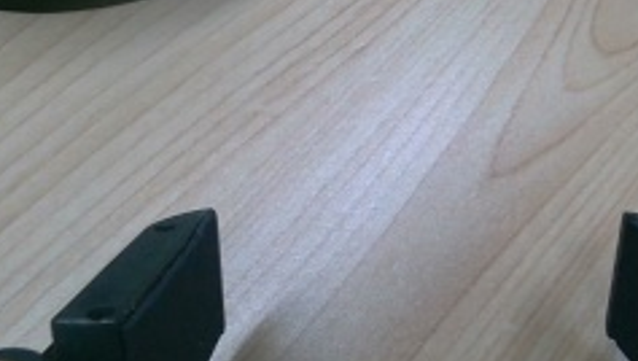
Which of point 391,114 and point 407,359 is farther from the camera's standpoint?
point 391,114

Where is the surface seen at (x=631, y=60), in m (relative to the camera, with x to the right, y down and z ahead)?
(0.076, -0.029, 0.138)

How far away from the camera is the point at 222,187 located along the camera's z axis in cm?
13.0

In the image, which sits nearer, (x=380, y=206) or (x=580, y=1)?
(x=380, y=206)

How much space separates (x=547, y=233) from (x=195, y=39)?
0.099 m

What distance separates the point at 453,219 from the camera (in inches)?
4.74

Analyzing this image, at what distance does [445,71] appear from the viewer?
14.1 centimetres

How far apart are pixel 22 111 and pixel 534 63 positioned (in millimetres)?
124

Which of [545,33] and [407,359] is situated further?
[545,33]

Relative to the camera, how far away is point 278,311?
11.4cm

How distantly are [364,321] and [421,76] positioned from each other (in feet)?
0.205

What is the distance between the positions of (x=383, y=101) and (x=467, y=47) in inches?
1.05

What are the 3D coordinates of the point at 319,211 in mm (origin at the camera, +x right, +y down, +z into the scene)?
(0, 7, 125)

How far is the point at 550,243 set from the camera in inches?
4.53

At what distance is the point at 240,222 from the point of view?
0.125m

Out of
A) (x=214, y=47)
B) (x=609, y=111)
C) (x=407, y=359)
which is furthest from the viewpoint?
(x=214, y=47)

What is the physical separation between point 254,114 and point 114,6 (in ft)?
0.184

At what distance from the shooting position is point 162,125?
14.1cm

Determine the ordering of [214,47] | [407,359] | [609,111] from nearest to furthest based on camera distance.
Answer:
[407,359], [609,111], [214,47]

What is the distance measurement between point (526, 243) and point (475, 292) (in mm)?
15

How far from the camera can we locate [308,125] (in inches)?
5.39

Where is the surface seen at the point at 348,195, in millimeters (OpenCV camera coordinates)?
(7, 3, 126)

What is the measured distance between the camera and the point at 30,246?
0.127 metres
